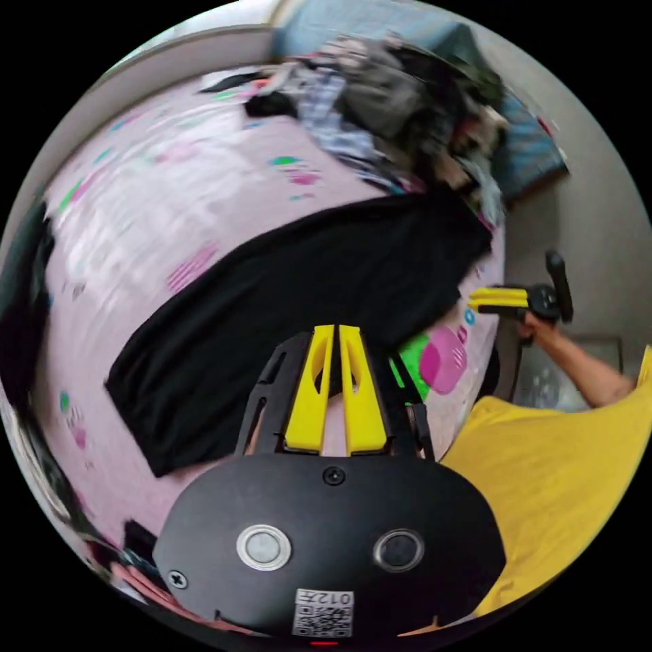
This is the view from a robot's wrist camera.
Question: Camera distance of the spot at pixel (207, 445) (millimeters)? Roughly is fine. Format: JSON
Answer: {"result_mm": 260}

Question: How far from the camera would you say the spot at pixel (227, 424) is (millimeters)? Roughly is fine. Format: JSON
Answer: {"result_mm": 277}

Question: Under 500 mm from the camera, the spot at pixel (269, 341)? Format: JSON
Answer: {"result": true}

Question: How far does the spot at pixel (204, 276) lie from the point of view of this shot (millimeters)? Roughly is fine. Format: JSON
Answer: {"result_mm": 288}

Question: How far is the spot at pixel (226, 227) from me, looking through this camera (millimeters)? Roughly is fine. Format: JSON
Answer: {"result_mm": 315}

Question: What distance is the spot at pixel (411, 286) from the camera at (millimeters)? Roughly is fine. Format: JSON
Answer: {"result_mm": 395}

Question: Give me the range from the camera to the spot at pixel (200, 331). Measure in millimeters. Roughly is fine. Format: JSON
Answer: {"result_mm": 283}

